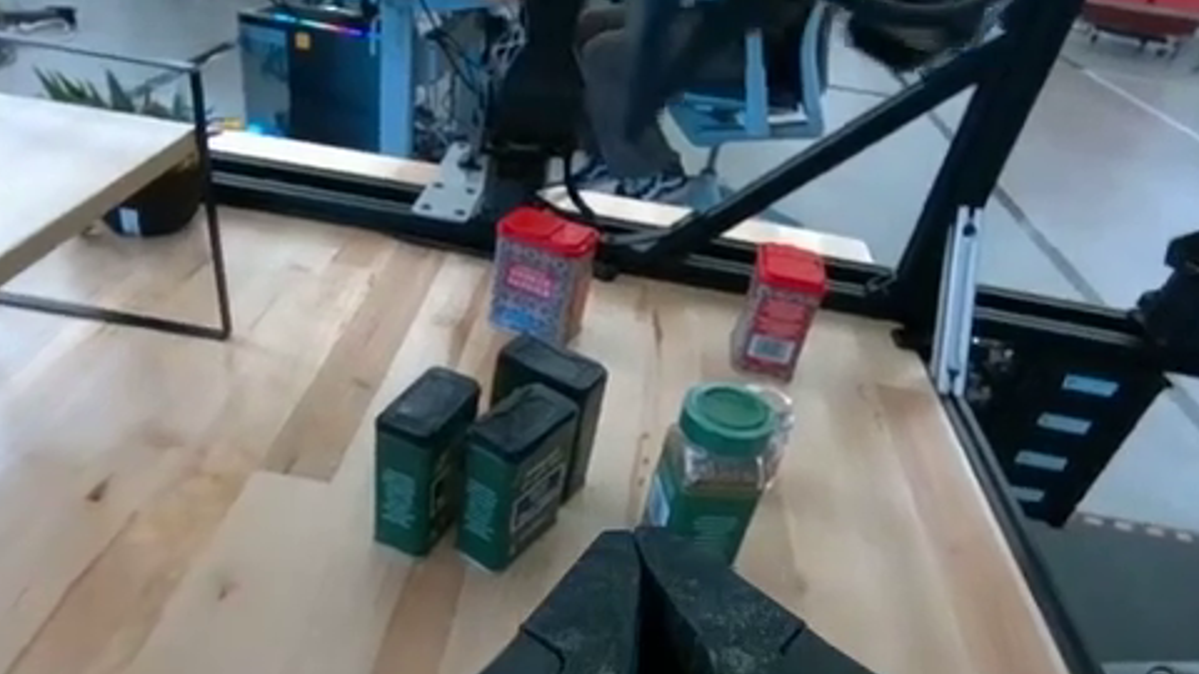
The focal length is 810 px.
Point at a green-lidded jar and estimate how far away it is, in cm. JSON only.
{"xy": [718, 470], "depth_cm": 37.8}
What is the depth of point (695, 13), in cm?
28.3
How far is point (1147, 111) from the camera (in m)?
4.76
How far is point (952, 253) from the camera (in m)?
0.66
